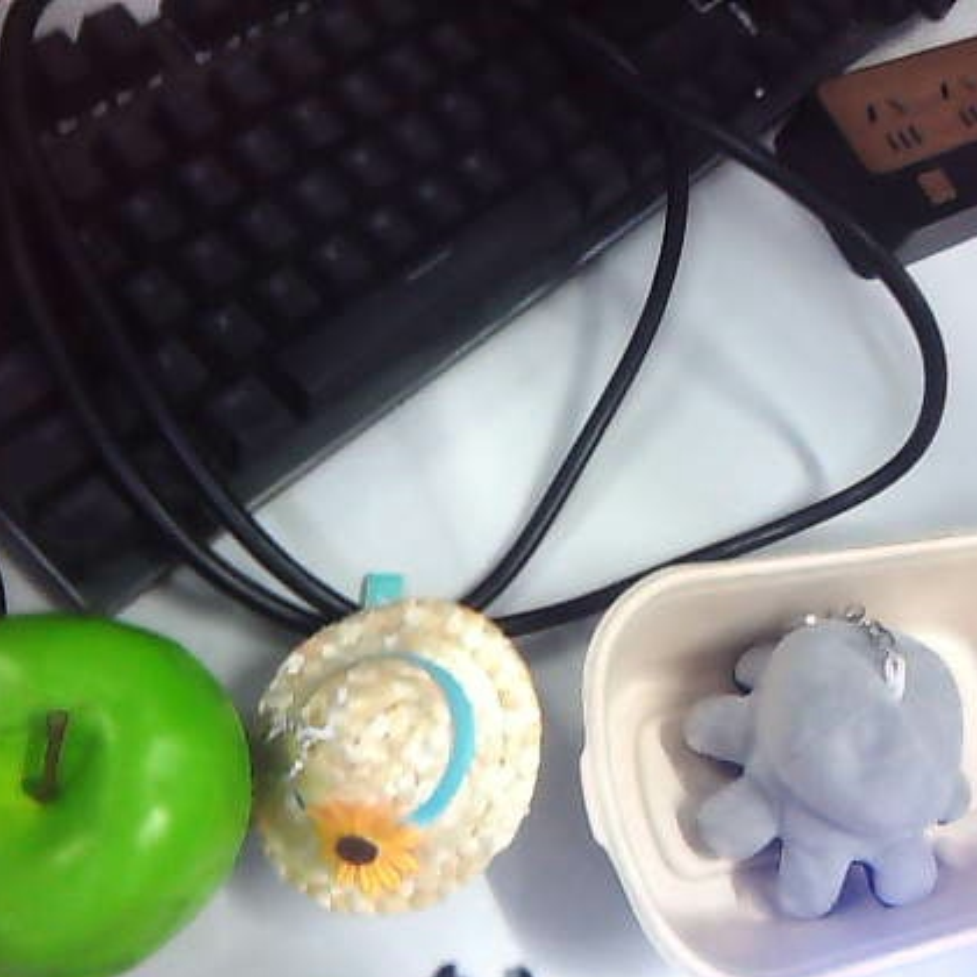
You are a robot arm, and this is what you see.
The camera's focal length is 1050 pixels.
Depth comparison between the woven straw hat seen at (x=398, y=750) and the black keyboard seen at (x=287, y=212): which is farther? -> black keyboard
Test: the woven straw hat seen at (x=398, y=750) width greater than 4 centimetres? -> yep
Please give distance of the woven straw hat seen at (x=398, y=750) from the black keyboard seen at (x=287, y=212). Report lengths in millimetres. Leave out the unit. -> 163
